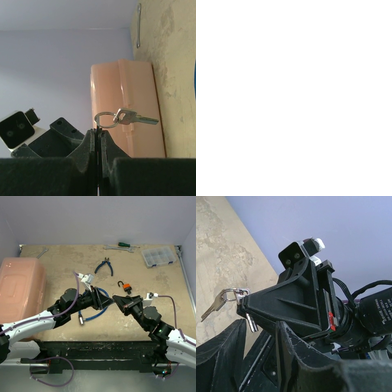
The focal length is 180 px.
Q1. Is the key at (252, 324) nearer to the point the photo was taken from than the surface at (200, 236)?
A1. yep

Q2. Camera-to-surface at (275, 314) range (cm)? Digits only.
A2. 15.6

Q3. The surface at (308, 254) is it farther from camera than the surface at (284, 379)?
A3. yep

